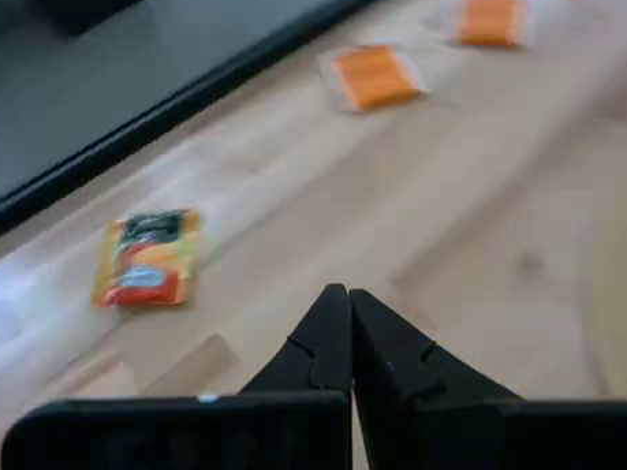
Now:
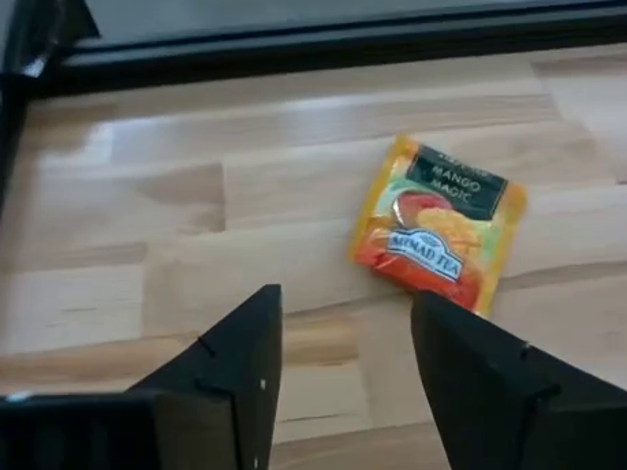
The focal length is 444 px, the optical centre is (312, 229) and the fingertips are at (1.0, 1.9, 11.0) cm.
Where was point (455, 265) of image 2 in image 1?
[161, 275]
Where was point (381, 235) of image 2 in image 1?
[114, 282]
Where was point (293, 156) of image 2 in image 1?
[54, 265]
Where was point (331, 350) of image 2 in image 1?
[106, 363]
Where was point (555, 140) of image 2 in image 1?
[210, 168]
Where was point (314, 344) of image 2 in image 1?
[96, 365]
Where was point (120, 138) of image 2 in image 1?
out of view
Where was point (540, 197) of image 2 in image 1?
[210, 207]
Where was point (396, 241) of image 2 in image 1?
[123, 280]
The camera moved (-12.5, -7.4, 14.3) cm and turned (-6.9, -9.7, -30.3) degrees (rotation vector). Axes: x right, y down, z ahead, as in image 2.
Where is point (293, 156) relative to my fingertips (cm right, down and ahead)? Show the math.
Match in image 1: (54, 265)
Lens distortion: small
Without the rotation = (54, 265) rotated by (6.9, 9.7, 30.3) degrees = (170, 105)
Parallax in x = 170 − 293 = -123 px
Pixels from centre = 170 − 312 = -142 px
Depth = (focal length × move right − pixels from centre × move ahead) ÷ parallax = (444 × (-12.5) − (-142) × 14.3) ÷ (-123) = (-5550 − (-2030.6)) ÷ (-123) = -3519.4 ÷ (-123) = 28.6 cm
Right of the camera = (x − centre x) × depth ÷ focal length = (293 − 312) × 28.6 ÷ 444 = -1.2 cm
Down from the camera = (y − centre y) × depth ÷ focal length = (156 − 229) × 28.6 ÷ 444 = -4.7 cm
From the fingertips = (right, down, depth) − fingertips = (-1.2, -4.7, 28.6) − (1.0, 1.9, 11.0) = (-2.2, -6.6, 17.6) cm
Would the fingertips close on that exact spot? no
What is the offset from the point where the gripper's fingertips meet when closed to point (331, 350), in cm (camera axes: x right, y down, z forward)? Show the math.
Match in image 1: (106, 363)
Lens distortion: small
Without the rotation = (106, 363) rotated by (6.9, 9.7, 30.3) degrees = (169, 209)
Parallax in x = 169 − 331 = -162 px
Pixels from centre = 169 − 312 = -143 px
Depth = (focal length × move right − pixels from centre × move ahead) ÷ parallax = (444 × (-12.5) − (-143) × 14.3) ÷ (-162) = (-5550 − (-2044.9)) ÷ (-162) = -3505.1 ÷ (-162) = 21.6 cm
Right of the camera = (x − centre x) × depth ÷ focal length = (331 − 312) × 21.6 ÷ 444 = 0.9 cm
Down from the camera = (y − centre y) × depth ÷ focal length = (350 − 229) × 21.6 ÷ 444 = 5.9 cm
From the fingertips = (right, down, depth) − fingertips = (0.9, 5.9, 21.6) − (1.0, 1.9, 11.0) = (-0.1, 4.0, 10.6) cm
Would the fingertips close on that exact spot? no
